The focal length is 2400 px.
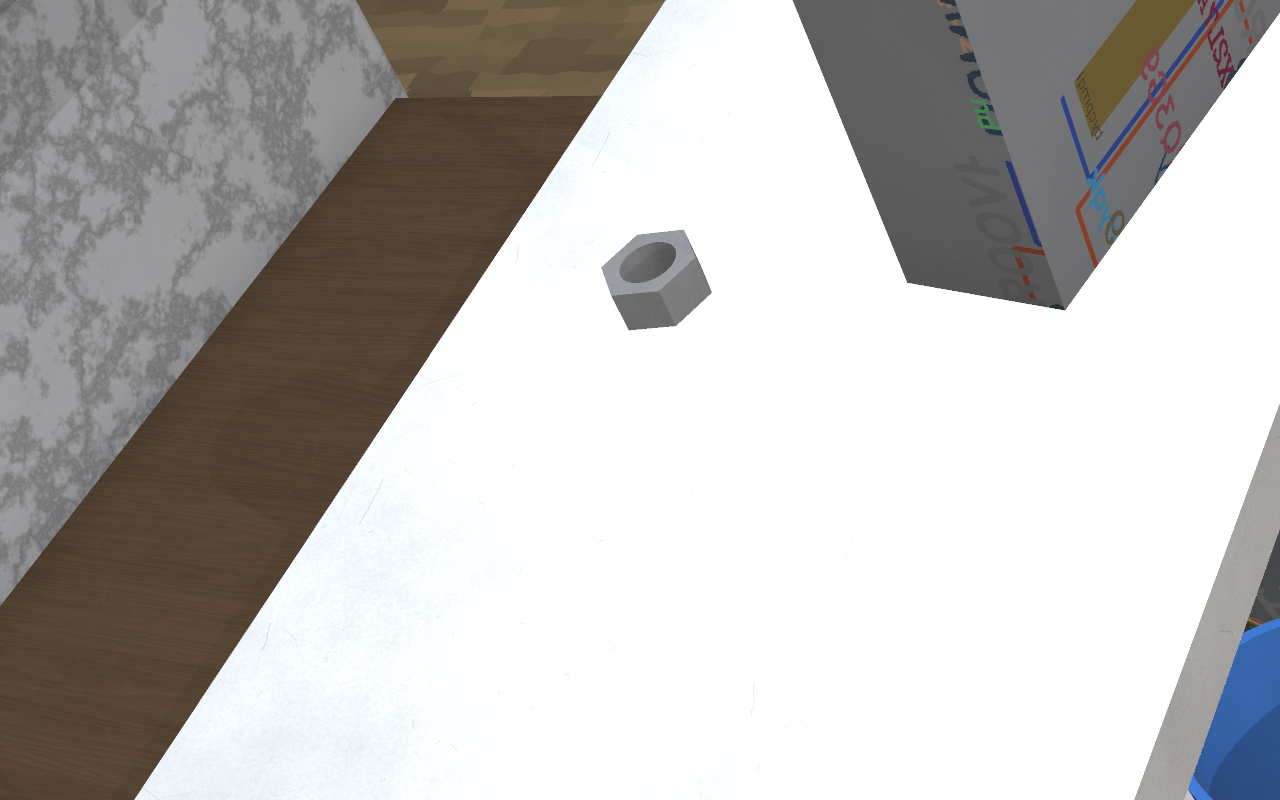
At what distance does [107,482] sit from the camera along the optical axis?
1572mm

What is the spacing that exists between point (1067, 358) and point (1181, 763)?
0.298 feet

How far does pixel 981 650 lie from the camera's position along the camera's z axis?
1.322 feet

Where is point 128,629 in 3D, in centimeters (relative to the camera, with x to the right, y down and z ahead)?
(-30.9, 13.9, 144.9)

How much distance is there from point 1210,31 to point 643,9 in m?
3.118

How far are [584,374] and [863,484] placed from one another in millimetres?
80

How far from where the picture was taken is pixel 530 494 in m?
0.478

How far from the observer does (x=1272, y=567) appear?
0.709 metres

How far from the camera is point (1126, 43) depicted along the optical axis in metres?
0.456

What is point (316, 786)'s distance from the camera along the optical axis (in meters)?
0.440

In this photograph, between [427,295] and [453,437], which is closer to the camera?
[453,437]

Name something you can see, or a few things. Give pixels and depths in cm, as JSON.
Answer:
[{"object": "nut", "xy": [656, 280], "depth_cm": 49.6}]

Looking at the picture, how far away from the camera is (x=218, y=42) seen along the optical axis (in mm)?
1643

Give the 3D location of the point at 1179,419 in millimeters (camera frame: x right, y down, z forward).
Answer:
(96, 3, 425)

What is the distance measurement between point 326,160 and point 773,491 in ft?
4.351

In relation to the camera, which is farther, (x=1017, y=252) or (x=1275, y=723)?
(x=1275, y=723)

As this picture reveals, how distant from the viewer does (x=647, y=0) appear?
11.708 ft

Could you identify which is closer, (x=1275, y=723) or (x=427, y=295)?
(x=1275, y=723)
